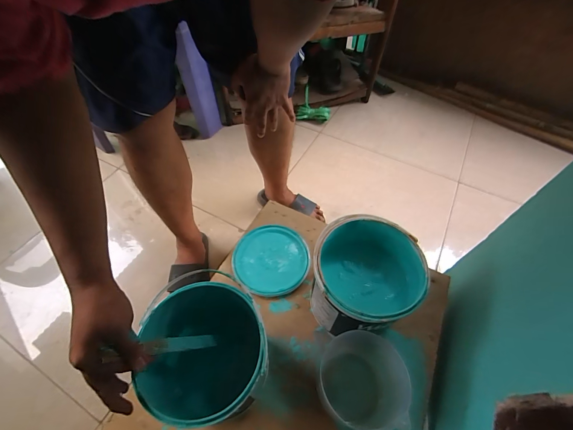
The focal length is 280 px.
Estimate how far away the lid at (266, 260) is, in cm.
66.1
